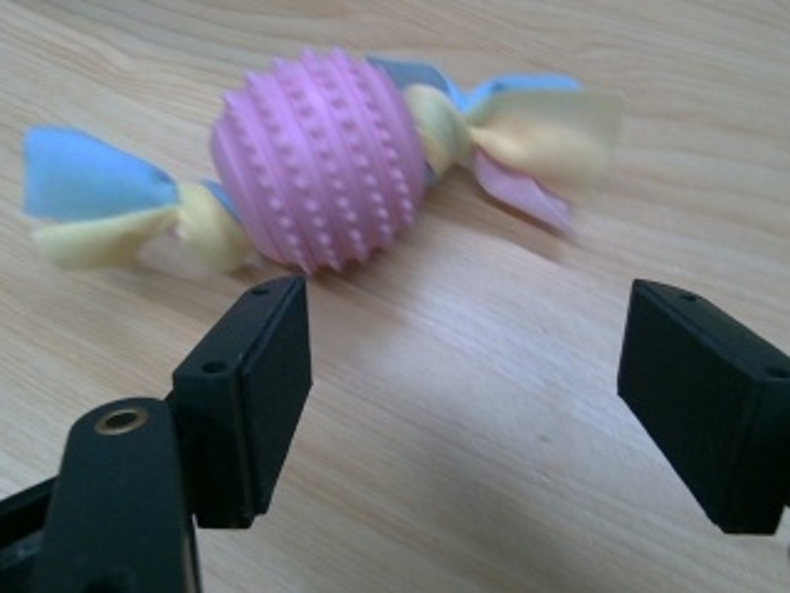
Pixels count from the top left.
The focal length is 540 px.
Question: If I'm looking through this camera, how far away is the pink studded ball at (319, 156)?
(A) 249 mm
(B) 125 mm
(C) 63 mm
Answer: (B) 125 mm

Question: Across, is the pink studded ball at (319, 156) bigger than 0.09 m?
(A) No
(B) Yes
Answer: (A) No

